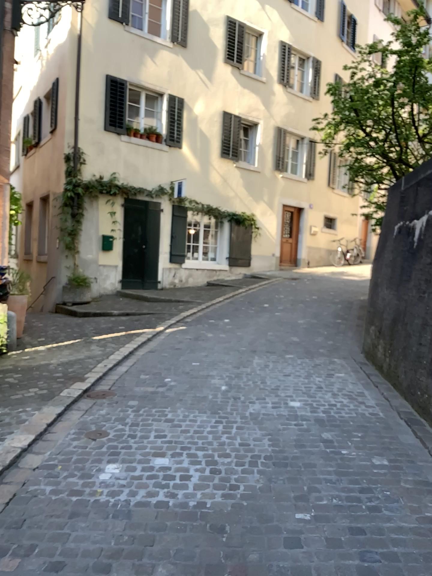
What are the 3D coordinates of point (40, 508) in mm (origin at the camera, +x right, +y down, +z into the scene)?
(-915, 1152, 2504)

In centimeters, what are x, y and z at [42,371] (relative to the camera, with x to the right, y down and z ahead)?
(-177, 86, 490)

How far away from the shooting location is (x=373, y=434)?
3.54 m

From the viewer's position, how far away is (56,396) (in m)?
4.22

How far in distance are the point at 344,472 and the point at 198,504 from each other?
95cm

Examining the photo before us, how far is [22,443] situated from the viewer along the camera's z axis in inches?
125

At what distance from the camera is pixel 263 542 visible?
7.38 ft

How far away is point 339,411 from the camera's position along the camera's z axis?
13.1ft

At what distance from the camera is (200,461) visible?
10.0 feet

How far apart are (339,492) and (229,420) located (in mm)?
1229

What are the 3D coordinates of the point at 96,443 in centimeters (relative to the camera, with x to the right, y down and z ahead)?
(-82, 107, 330)

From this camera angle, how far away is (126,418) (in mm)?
3777

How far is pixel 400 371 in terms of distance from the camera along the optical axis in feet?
15.1

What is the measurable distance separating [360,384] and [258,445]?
1.84 meters

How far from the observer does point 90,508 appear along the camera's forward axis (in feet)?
8.22

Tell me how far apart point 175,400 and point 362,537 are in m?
2.23
